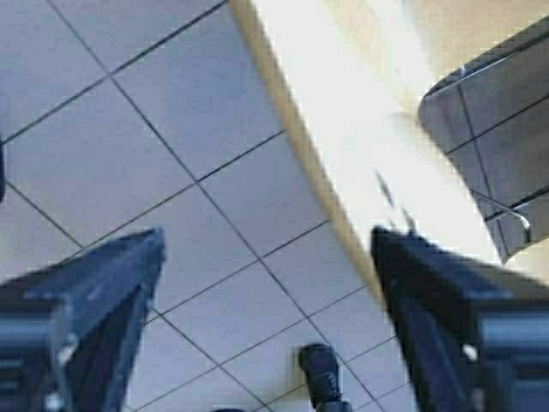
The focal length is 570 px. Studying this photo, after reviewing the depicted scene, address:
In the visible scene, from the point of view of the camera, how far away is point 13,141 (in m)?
1.045

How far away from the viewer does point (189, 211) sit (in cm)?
123.8

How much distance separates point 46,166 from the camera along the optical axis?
1091 mm

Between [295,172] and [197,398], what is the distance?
0.818 metres

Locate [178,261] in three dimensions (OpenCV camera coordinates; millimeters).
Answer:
(-222, 98, 1308)

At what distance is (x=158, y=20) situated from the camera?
95.8 centimetres

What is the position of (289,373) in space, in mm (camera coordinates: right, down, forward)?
(43, 459, 1672)

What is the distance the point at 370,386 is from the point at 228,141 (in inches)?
40.00

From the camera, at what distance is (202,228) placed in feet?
4.147

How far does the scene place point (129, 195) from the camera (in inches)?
46.80

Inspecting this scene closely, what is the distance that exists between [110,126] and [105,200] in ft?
0.602

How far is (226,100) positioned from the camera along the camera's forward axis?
107.8 cm

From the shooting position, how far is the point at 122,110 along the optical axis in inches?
41.44

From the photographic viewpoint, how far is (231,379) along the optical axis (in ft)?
5.371

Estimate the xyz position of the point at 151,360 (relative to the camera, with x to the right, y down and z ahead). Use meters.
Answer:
(-0.331, 0.379, 1.516)

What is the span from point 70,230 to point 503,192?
1.018 meters

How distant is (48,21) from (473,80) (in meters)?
0.814

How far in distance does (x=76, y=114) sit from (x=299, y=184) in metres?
0.477

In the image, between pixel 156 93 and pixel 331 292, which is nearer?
pixel 156 93

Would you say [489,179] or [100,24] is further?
[489,179]
